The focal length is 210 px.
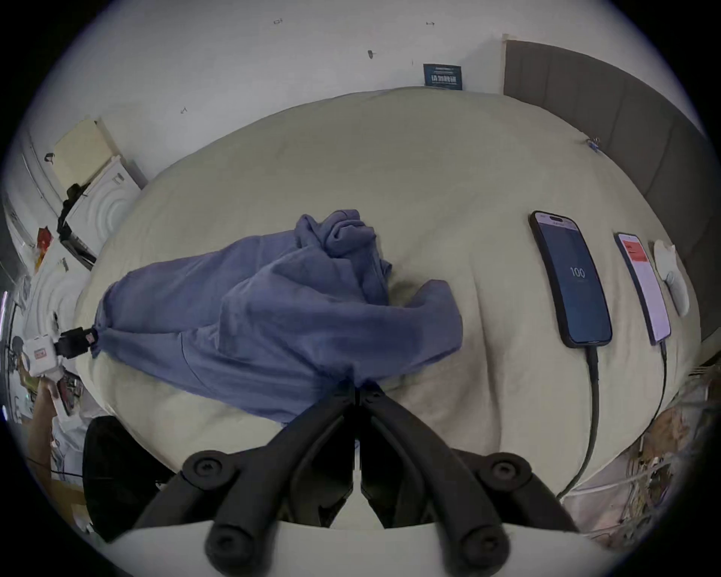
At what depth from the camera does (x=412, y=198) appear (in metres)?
0.21

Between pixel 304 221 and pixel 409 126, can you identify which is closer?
pixel 304 221

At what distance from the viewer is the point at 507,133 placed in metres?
0.27

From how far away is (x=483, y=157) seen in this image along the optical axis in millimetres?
233

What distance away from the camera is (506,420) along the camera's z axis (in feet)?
0.34

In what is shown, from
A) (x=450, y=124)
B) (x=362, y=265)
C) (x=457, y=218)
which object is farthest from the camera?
(x=450, y=124)

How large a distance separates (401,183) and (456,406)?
22.5 centimetres

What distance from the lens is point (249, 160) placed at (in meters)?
0.36

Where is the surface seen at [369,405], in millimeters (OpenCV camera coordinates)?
(4, 48, 80)

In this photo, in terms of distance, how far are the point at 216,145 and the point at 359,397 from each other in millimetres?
1080

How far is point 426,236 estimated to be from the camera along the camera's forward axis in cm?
18.2

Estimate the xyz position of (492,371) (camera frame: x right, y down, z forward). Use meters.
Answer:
(0.091, 0.057, 0.123)

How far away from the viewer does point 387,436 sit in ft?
0.20

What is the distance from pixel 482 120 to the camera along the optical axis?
0.31m

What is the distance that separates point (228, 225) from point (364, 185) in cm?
18.5

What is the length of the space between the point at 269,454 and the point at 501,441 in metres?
0.14

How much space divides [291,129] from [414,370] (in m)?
0.59

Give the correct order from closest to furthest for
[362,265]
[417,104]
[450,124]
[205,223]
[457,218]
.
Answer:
[362,265], [457,218], [205,223], [450,124], [417,104]

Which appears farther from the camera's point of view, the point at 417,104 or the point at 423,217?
the point at 417,104

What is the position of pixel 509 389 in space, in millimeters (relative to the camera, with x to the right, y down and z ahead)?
(103, 70, 114)

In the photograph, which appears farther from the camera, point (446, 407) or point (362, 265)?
point (362, 265)

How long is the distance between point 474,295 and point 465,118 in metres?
0.42

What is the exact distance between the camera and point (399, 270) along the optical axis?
0.559ft
